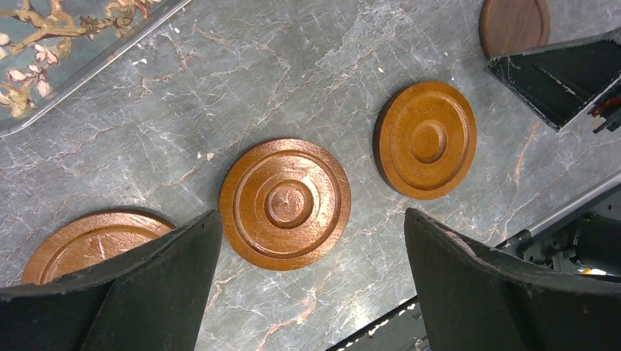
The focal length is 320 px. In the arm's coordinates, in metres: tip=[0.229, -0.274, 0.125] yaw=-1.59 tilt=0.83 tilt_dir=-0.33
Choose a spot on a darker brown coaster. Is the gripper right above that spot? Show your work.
Darker brown coaster: at (285, 197)
Spot straight below the gripper: (269, 187)
Offset right in the image ≈ 0.014 m
Offset up in the image ≈ -0.010 m
Image right, in the arm's axes = (cos(yaw), sin(yaw)) = (cos(-1.59), sin(-1.59)) = (-0.019, -1.000)
Image up, in the arm's axes = (-sin(yaw), cos(yaw)) = (1.000, -0.019)
Move = offset right × image right + offset up × image up = 0.014 × (-0.019, -1.000) + (-0.010) × (1.000, -0.019) = (-0.010, -0.014) m
Target = tip + move = (0.229, -0.274) + (-0.010, -0.014) = (0.219, -0.288) m
Length of the move = √((-0.010)² + (-0.014)²) = 0.017 m
Lined up (within 0.02 m)? 0.017 < 0.02, so yes
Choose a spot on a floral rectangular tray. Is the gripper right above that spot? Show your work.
Floral rectangular tray: at (65, 36)
Spot straight below the gripper: (269, 187)
Offset right in the image ≈ -0.128 m
Offset up in the image ≈ 0.103 m
Image right, in the arm's axes = (cos(yaw), sin(yaw)) = (cos(-1.59), sin(-1.59)) = (-0.019, -1.000)
Image up, in the arm's axes = (-sin(yaw), cos(yaw)) = (1.000, -0.019)
Move = offset right × image right + offset up × image up = -0.128 × (-0.019, -1.000) + 0.103 × (1.000, -0.019) = (0.105, 0.126) m
Target = tip + move = (0.229, -0.274) + (0.105, 0.126) = (0.334, -0.148) m
Length of the move = √(0.105² + 0.126²) = 0.164 m
Lined up (within 0.02 m)? 0.164 ≥ 0.02, so no
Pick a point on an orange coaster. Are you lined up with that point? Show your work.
Orange coaster: at (425, 126)
Spot straight below the gripper: (269, 187)
Offset right in the image ≈ 0.147 m
Offset up in the image ≈ 0.050 m
Image right, in the arm's axes = (cos(yaw), sin(yaw)) = (cos(-1.59), sin(-1.59)) = (-0.019, -1.000)
Image up, in the arm's axes = (-sin(yaw), cos(yaw)) = (1.000, -0.019)
Move = offset right × image right + offset up × image up = 0.147 × (-0.019, -1.000) + 0.050 × (1.000, -0.019) = (0.047, -0.148) m
Target = tip + move = (0.229, -0.274) + (0.047, -0.148) = (0.276, -0.422) m
Length of the move = √(0.047² + (-0.148)²) = 0.155 m
Lined up (within 0.02 m)? 0.155 ≥ 0.02, so no
